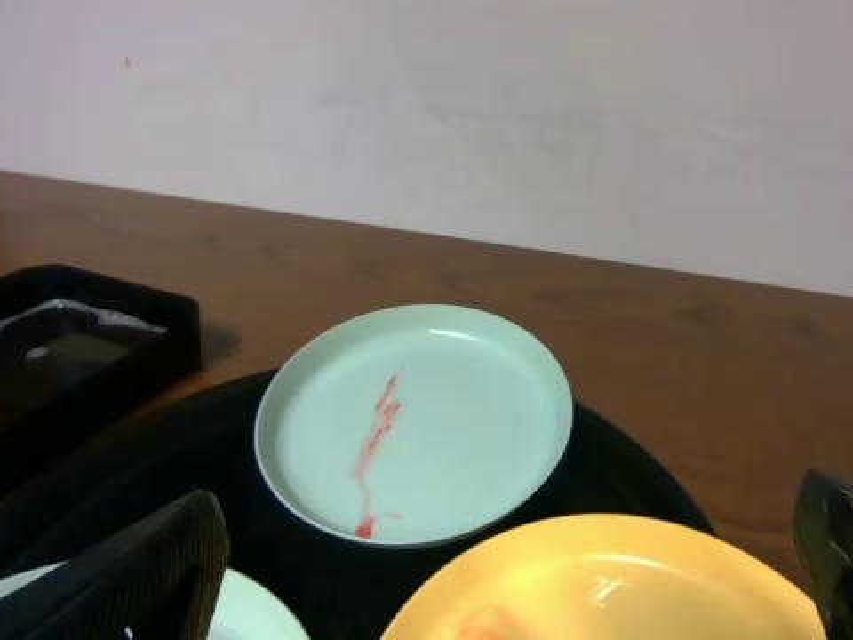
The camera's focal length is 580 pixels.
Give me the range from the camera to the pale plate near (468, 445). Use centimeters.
Roughly 33.6 centimeters
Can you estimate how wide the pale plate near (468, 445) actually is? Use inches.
Roughly 7.0 inches
